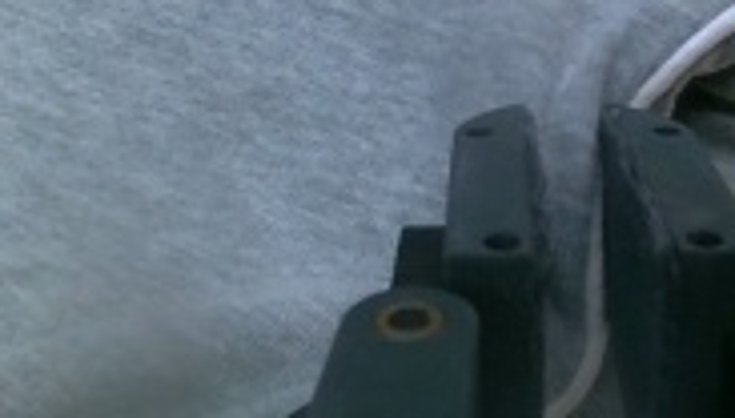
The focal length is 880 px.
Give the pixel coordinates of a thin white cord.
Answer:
(692,50)

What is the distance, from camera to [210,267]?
4.07 inches

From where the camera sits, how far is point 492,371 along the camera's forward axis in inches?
3.03

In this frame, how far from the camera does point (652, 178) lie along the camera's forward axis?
3.19 inches

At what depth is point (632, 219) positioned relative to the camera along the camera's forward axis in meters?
0.082

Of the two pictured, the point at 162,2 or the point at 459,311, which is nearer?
the point at 459,311

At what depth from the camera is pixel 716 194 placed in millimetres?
77

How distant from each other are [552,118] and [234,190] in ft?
0.129

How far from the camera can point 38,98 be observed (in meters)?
0.126

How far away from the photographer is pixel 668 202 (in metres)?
0.077

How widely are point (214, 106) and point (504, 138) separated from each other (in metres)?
0.043

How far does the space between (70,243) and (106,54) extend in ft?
0.103

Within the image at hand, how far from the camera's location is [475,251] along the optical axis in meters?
0.075

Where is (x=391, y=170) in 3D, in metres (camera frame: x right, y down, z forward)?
(0.003, -0.005, 0.104)

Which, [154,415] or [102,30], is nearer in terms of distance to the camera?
[154,415]

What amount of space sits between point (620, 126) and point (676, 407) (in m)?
0.031

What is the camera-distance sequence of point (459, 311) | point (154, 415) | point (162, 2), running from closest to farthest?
1. point (459, 311)
2. point (154, 415)
3. point (162, 2)

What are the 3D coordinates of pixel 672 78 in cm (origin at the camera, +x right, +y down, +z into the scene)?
(3.5, -1.5, 9.7)
